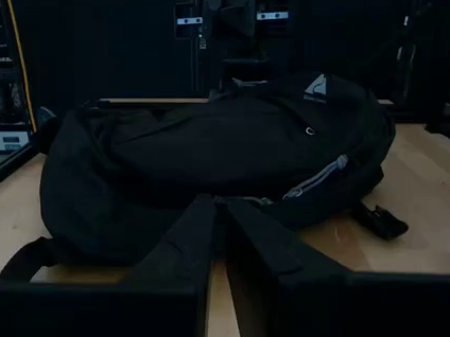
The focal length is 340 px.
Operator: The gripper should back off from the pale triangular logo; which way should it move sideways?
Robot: left
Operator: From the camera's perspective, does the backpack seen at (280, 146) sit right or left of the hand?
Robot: right
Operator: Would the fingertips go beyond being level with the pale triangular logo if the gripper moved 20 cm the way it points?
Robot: no
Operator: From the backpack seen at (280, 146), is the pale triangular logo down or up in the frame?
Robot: up
